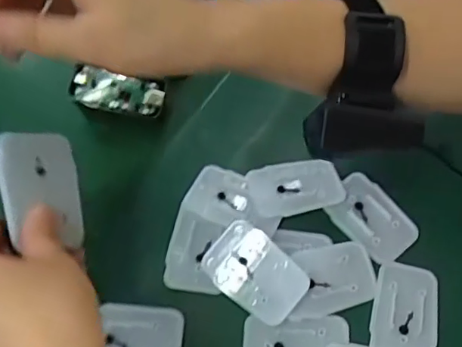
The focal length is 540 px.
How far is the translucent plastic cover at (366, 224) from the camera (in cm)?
40.9
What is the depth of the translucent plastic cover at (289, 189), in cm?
41.0
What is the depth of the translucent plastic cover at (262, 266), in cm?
37.0
